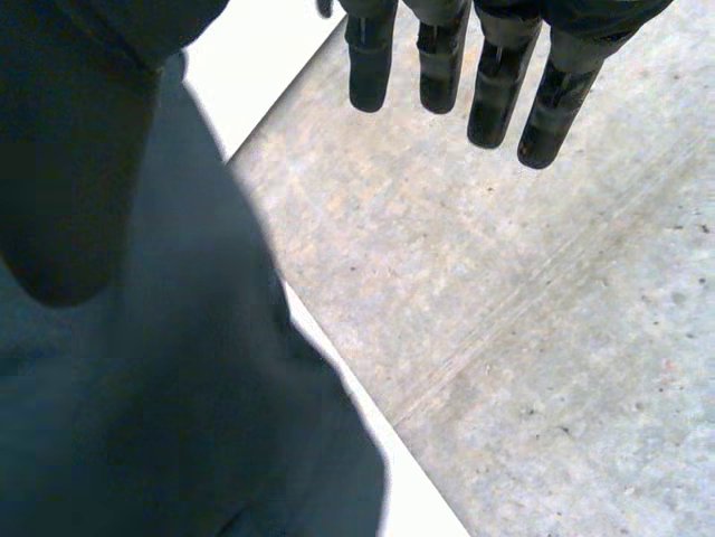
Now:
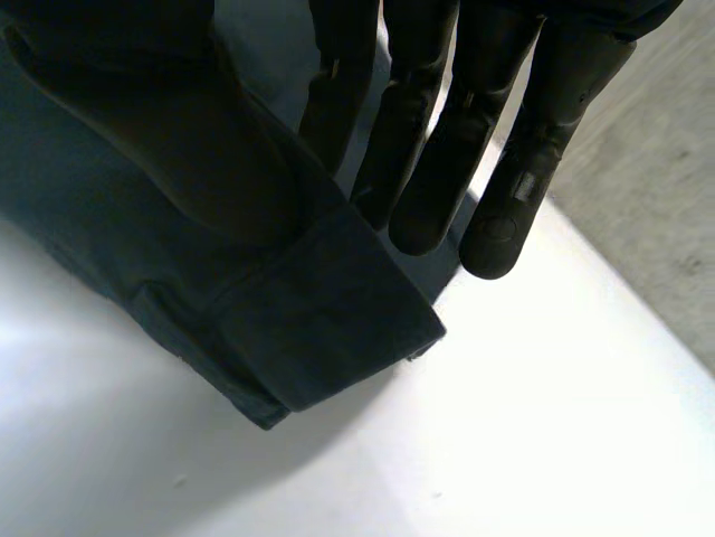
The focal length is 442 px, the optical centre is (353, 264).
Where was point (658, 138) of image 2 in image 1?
[506, 391]
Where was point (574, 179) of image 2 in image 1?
[429, 424]
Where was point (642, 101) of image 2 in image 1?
[489, 350]
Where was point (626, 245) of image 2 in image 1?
[484, 511]
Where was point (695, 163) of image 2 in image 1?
[542, 424]
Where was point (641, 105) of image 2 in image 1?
[488, 355]
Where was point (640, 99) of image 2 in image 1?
[486, 348]
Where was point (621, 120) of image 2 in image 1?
[471, 366]
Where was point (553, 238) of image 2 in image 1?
[400, 510]
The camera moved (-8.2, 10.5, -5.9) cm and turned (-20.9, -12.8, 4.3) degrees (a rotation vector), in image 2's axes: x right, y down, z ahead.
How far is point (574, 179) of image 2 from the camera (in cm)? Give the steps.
Same point in image 1: (429, 424)
Lens distortion: small
Corrected for the turn = (429, 424) rotated by (20.9, 12.8, -4.3) degrees = (536, 251)
Parallax in y = 251 − 179 = 72 px
Pixels from centre = 251 − 264 = -13 px
Depth = (focal length × move down − pixels from centre × move ahead) / parallax = (442 × 10.5 − (-13) × (-5.9)) / 72 = (4641 − 76.7) / 72 = 4564.3 / 72 = 63.4 cm
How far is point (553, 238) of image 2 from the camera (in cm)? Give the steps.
Same point in image 1: (400, 510)
Lens distortion: small
Corrected for the turn = (400, 510) rotated by (20.9, 12.8, -4.3) degrees = (504, 327)
Parallax in y = 327 − 238 = 89 px
Pixels from centre = 327 − 264 = 63 px
Depth = (focal length × move down − pixels from centre × move ahead) / parallax = (442 × 10.5 − 63 × (-5.9)) / 89 = (4641 − (-371.7)) / 89 = 5012.7 / 89 = 56.3 cm
